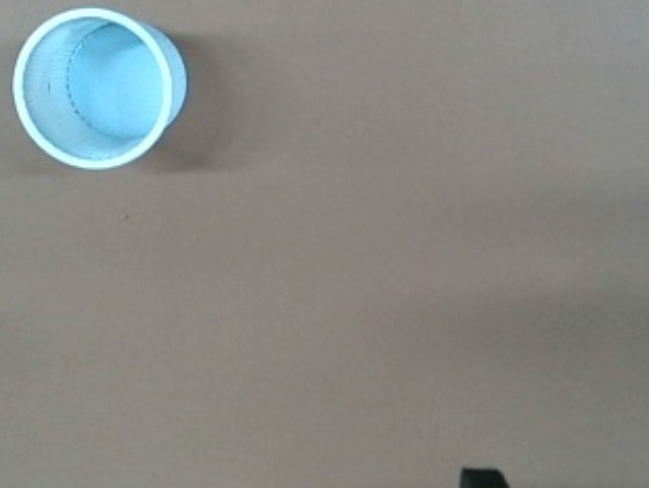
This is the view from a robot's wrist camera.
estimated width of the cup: 9.2 cm.
